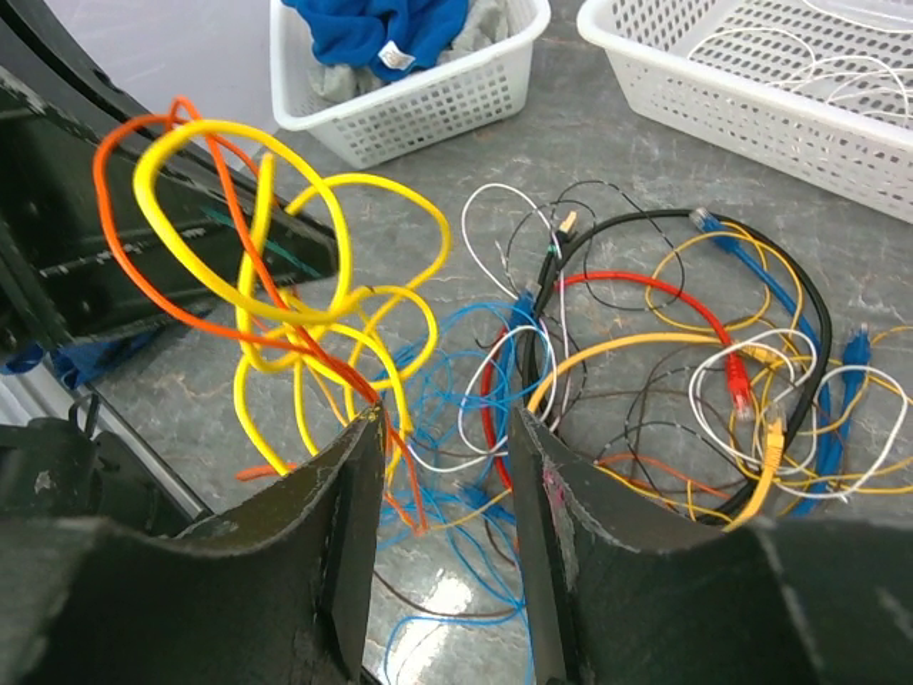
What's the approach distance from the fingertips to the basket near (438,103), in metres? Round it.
0.43
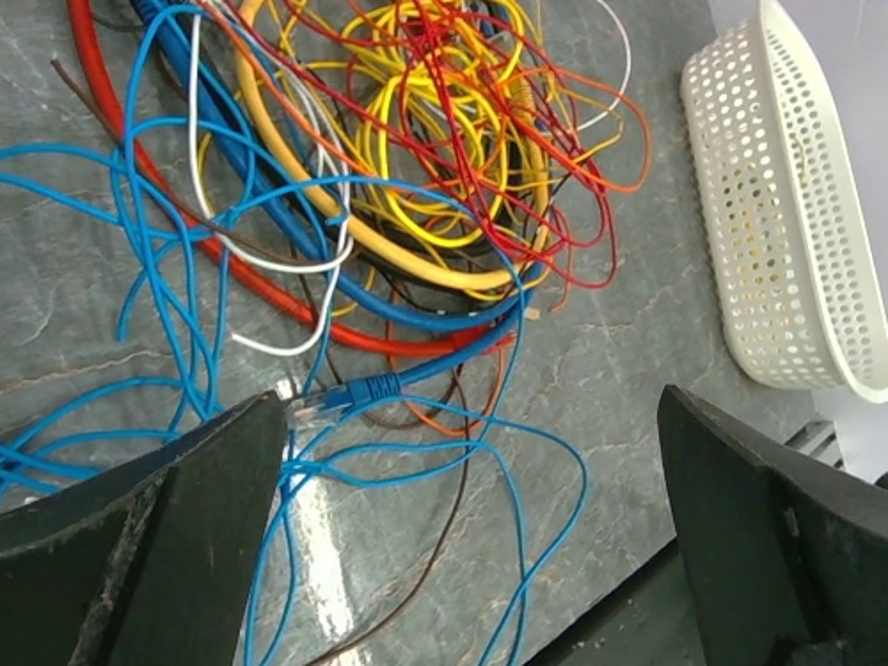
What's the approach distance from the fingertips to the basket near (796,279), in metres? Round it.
0.27
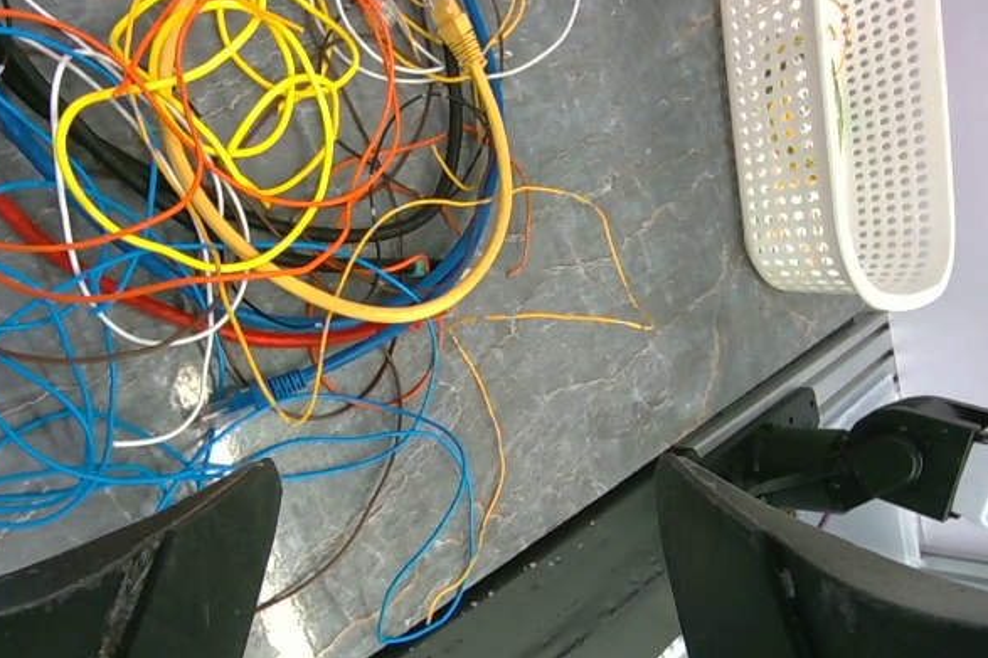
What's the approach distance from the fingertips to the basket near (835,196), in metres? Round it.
0.29
